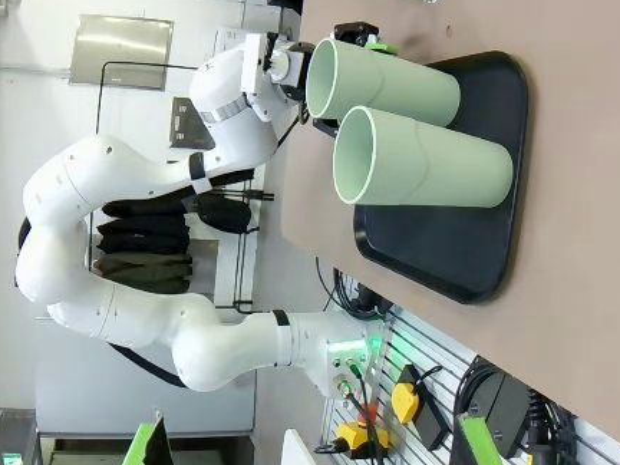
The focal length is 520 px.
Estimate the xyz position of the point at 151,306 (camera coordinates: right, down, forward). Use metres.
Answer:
(-0.287, 0.131, 0.908)

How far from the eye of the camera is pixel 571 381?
39.1 centimetres

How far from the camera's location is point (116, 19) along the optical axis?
3.998 meters

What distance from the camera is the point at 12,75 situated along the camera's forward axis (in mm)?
3851

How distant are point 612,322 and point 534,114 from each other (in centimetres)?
20.8

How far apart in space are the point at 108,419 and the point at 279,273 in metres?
1.960

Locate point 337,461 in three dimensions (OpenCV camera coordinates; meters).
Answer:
(0.065, 0.510, 1.090)

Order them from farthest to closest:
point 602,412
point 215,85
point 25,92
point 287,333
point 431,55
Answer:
point 25,92
point 287,333
point 215,85
point 431,55
point 602,412

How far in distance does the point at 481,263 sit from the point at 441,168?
130mm

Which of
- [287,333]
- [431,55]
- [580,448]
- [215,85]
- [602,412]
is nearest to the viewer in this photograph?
[602,412]

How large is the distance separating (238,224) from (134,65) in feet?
5.365

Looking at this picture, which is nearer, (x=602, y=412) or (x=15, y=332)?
(x=602, y=412)

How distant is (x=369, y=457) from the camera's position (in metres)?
0.913

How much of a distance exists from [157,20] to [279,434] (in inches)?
139.32

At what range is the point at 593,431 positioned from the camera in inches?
20.00

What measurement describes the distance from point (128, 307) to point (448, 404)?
572mm

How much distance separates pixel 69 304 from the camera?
0.825m

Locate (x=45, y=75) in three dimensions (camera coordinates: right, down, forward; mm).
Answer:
(-2225, -1387, 3921)

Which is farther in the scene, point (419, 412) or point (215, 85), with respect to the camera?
point (419, 412)

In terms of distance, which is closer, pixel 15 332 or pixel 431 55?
pixel 431 55

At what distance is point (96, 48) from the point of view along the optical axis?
3.991 metres

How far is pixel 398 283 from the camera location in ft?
2.226

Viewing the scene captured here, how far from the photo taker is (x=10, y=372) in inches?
163.91
